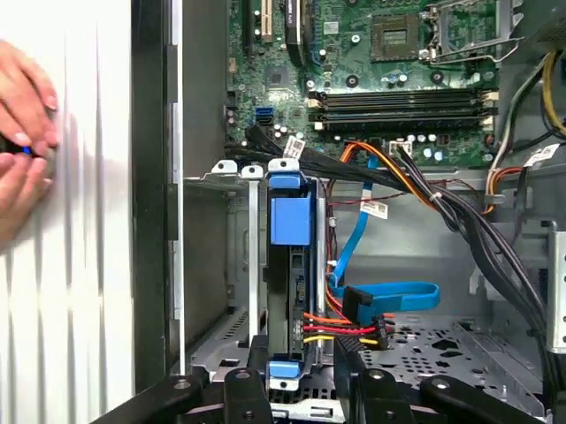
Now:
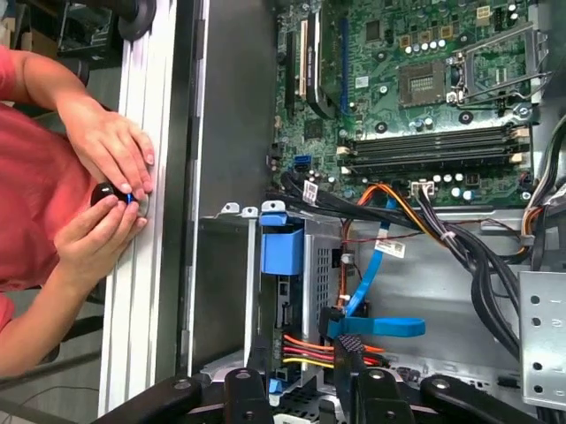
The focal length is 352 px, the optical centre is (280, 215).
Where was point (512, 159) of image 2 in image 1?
[484, 122]
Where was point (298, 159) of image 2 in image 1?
[259, 111]
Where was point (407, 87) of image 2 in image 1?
[380, 38]
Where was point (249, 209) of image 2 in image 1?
[251, 169]
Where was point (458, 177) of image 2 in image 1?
[431, 137]
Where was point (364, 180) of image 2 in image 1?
[337, 138]
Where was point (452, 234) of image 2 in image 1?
[439, 195]
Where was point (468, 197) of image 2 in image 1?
[439, 158]
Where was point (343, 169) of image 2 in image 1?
[317, 124]
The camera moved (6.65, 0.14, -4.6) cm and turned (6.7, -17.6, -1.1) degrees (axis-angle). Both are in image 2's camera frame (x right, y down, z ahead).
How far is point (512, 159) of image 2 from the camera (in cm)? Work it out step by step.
Match in image 1: (484, 122)
Lens distortion: small
Without the rotation = (484, 122) rotated by (-6.7, 17.6, 1.1) degrees = (659, 152)
Shift in x = 659 - 512 = 147 px
Pixels from centre = 659 - 280 = 379 px
Depth = (focal length * move right - pixels from centre * move ahead) / shift = (352 * 6.65 - 379 * (-4.6)) / 147 = (2340.8 - (-1743.4)) / 147 = 4084.2 / 147 = 27.8 cm
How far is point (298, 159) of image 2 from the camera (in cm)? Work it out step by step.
Match in image 1: (259, 111)
Lens distortion: small
Without the rotation = (259, 111) rotated by (-6.7, 17.6, 1.1) degrees = (370, 153)
Shift in x = 370 - 298 = 72 px
Pixels from centre = 370 - 280 = 90 px
Depth = (focal length * move right - pixels from centre * move ahead) / shift = (352 * 6.65 - 90 * (-4.6)) / 72 = (2340.8 - (-414)) / 72 = 2754.8 / 72 = 38.3 cm
